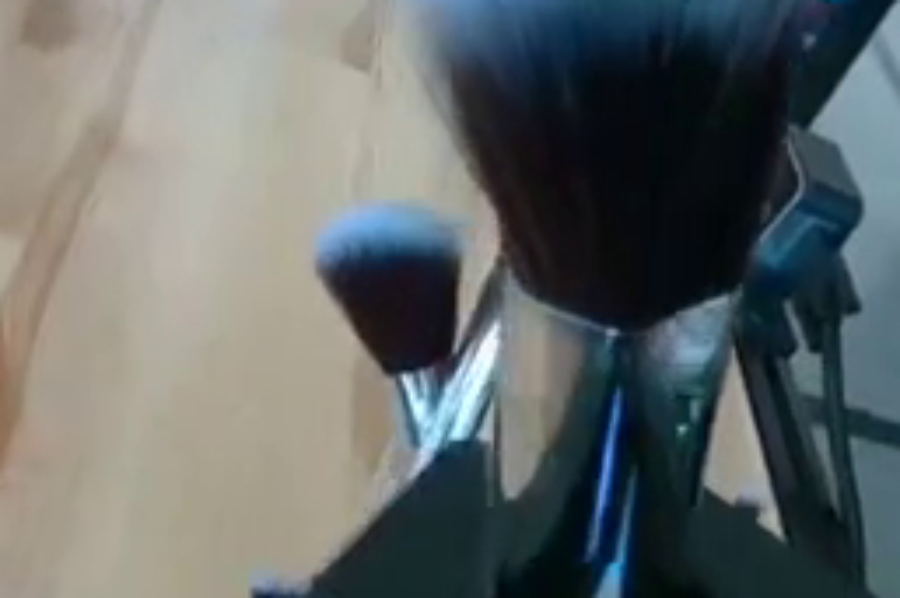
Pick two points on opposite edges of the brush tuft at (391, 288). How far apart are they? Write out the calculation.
Actual size ≈ 2.0 cm
Edge pixels: (327, 288), (457, 288)
Size in pixels = 457 - 327 = 130 px
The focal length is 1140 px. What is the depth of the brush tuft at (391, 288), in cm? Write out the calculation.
Distance = focal length · actual size / size in pixels = 1140 · 2.0 / 130 = 17.5 cm
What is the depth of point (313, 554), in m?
0.27
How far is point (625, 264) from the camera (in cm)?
6.8
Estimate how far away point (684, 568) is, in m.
0.08
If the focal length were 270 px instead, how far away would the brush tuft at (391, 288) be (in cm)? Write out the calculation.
Distance = focal length · actual size / size in pixels = 270 · 2.0 / 130 = 4.2 cm
